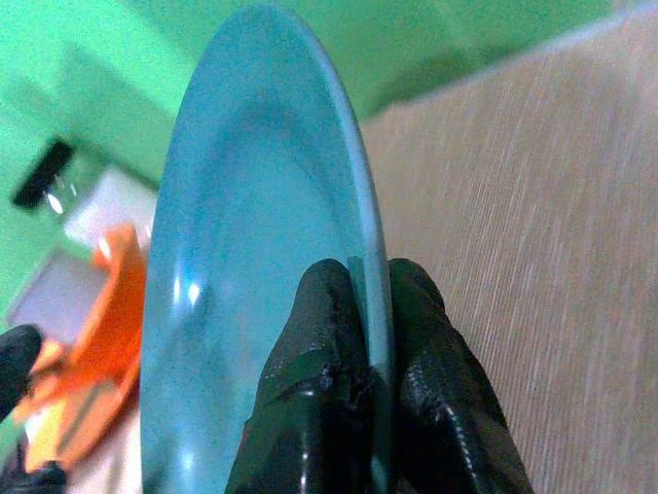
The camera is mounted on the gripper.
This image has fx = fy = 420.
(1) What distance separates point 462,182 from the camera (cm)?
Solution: Maybe 18.6 cm.
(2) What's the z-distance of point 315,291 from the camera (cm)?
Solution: I'd say 7.7 cm.
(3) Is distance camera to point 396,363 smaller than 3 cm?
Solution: No.
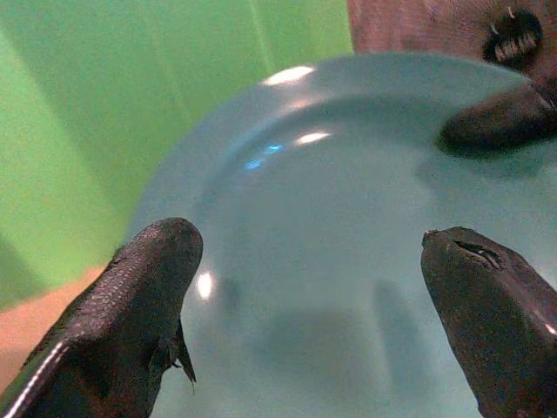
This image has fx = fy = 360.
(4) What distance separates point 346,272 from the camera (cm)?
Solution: Maybe 15.4 cm.
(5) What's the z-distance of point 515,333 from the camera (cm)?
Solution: I'd say 6.5 cm.
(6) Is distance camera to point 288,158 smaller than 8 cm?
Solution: No.
